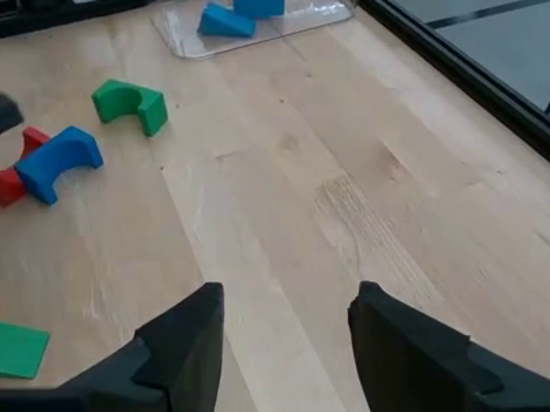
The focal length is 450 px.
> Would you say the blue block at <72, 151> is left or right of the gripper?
Left
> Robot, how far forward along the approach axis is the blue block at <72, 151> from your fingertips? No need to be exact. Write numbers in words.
Twenty-seven centimetres
